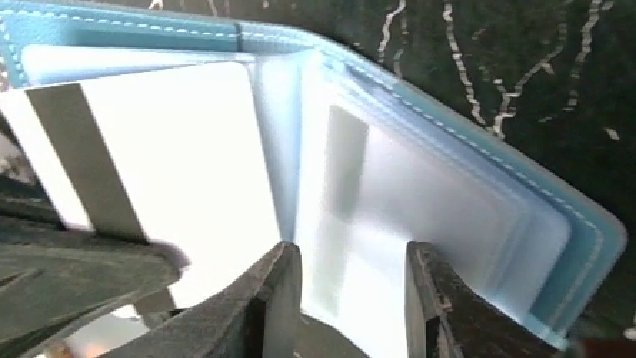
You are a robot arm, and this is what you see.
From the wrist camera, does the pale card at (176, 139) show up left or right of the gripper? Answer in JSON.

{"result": "left"}

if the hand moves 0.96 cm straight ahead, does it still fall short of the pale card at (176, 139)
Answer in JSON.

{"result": true}

